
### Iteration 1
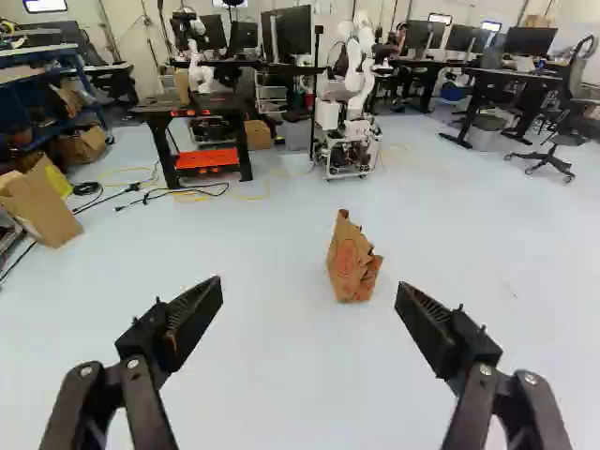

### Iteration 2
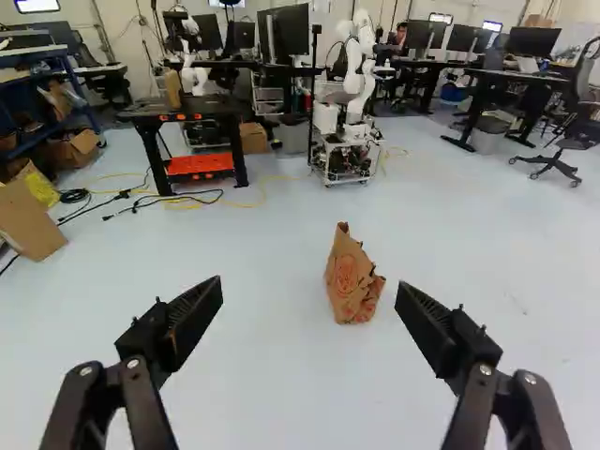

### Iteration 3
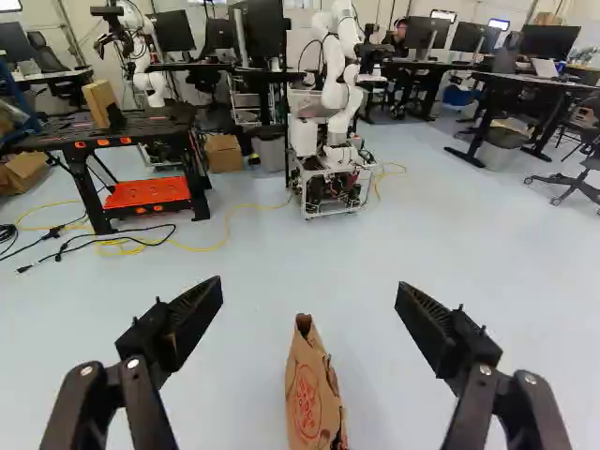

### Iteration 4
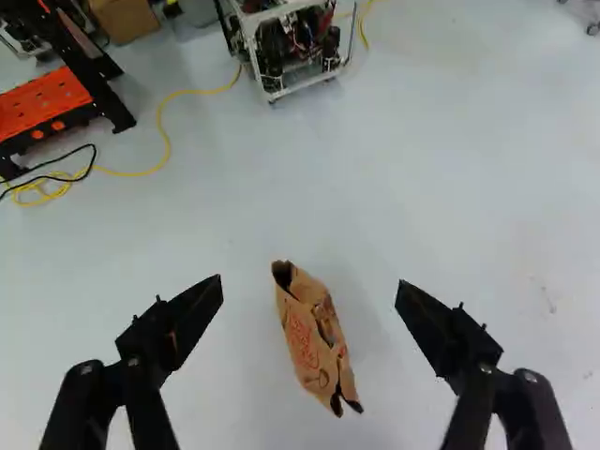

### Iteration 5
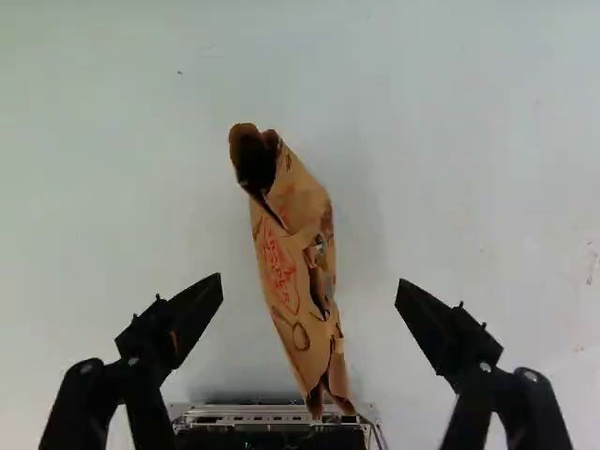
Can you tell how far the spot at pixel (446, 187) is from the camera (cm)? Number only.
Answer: 60
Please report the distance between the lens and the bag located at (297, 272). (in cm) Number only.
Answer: 31
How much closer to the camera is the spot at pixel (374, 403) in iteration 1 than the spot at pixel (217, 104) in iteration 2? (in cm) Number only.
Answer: 88
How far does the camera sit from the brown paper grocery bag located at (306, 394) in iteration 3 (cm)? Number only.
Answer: 69
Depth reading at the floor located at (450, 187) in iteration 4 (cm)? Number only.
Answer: 101
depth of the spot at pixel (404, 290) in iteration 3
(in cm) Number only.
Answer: 17
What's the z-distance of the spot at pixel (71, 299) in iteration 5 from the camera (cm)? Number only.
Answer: 59
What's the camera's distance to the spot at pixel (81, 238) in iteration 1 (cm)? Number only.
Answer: 147
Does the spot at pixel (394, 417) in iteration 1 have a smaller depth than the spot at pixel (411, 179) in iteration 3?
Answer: yes
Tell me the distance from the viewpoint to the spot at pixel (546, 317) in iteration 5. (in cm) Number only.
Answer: 67
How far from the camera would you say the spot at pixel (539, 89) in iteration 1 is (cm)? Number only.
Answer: 303
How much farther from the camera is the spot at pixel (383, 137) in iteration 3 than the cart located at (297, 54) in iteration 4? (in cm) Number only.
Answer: 211
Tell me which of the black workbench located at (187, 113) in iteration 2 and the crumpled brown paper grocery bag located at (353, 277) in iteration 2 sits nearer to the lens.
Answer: crumpled brown paper grocery bag
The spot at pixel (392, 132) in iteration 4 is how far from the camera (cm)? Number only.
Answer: 113
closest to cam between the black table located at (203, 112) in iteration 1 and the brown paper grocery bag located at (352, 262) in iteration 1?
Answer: brown paper grocery bag
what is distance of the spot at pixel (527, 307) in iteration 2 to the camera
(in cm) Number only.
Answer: 115
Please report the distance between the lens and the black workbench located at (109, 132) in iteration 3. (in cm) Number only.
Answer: 114
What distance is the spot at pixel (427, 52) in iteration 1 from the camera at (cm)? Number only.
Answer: 450
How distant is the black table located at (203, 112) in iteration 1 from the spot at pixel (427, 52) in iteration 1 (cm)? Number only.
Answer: 514
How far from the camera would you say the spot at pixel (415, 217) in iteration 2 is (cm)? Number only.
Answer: 174
